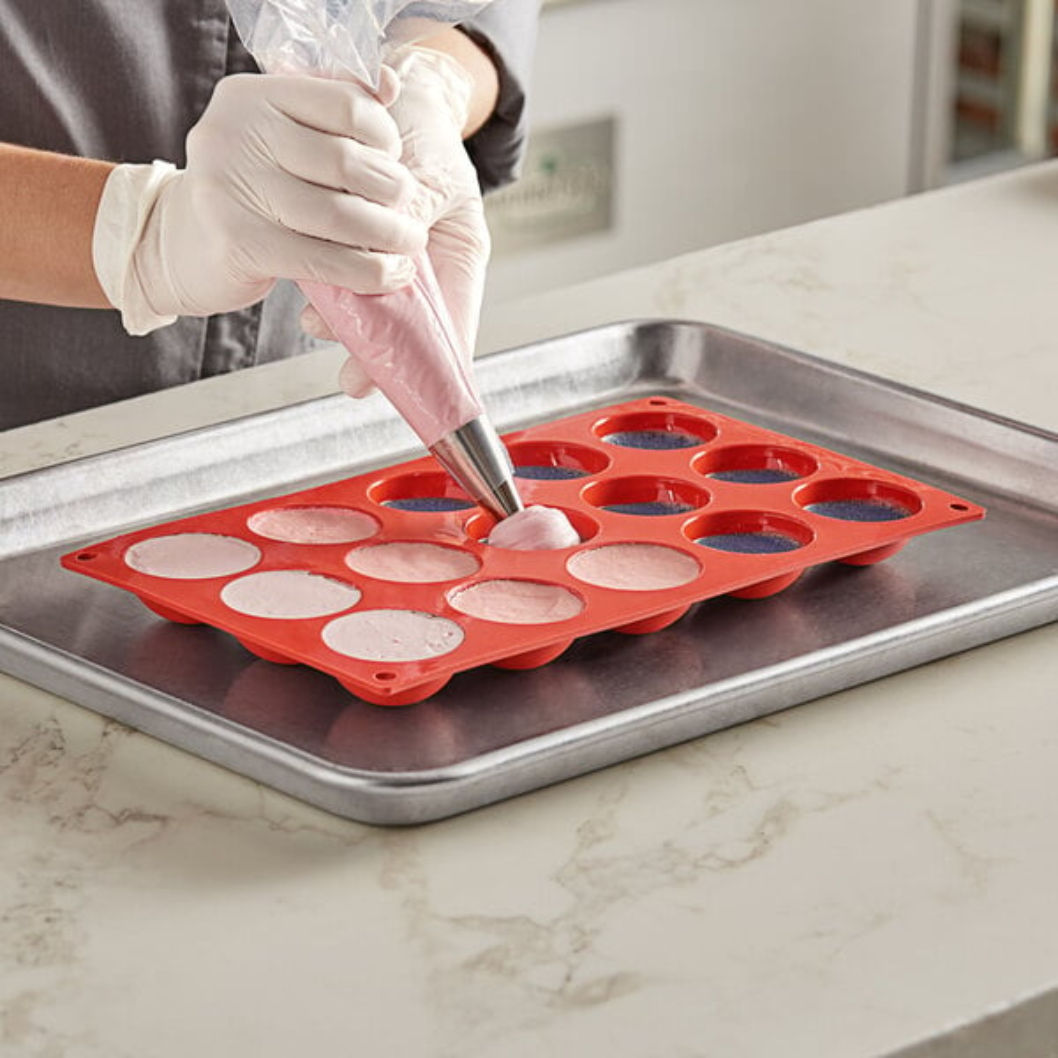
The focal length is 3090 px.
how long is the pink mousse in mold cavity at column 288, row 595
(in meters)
That's around 0.046 m.

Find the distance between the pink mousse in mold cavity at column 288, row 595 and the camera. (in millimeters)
Estimated at 1039 mm.

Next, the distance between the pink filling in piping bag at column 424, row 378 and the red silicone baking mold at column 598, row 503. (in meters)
About 0.089 m.

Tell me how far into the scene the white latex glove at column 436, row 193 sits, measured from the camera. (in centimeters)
The white latex glove at column 436, row 193 sits about 116.5 cm away.

